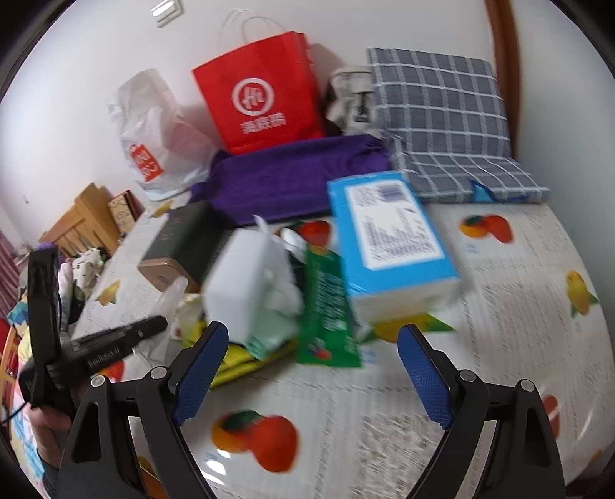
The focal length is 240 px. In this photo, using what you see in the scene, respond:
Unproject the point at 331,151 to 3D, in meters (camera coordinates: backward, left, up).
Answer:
(-0.427, -0.037, 0.215)

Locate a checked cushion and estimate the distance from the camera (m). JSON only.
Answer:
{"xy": [442, 119], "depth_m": 0.312}

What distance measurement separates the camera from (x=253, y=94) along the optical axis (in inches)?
14.85

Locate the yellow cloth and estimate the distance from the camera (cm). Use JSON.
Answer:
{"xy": [238, 361], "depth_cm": 17.0}

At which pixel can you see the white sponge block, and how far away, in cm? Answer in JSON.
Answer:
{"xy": [242, 284], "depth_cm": 14.5}

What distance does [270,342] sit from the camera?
167 mm

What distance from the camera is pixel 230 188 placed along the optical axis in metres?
0.438

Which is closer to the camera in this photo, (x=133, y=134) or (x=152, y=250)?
(x=152, y=250)

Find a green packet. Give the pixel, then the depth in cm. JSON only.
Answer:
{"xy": [327, 307], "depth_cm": 20.6}

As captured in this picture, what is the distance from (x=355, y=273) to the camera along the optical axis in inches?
7.00

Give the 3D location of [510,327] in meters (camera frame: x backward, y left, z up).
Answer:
(-0.160, -0.188, -0.063)

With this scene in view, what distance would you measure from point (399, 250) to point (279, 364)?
14.4cm

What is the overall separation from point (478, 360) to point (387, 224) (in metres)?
0.148

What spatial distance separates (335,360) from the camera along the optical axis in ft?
0.586

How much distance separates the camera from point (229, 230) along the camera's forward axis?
13.76 inches

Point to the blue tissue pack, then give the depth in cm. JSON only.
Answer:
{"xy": [388, 246], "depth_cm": 18.5}

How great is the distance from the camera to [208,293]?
0.140m

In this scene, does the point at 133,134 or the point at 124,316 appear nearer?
the point at 124,316

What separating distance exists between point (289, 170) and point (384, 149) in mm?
180

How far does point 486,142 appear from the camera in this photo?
309mm

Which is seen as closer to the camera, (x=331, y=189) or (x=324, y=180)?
(x=331, y=189)

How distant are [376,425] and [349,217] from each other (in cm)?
18.4

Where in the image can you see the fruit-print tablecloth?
(519, 326)
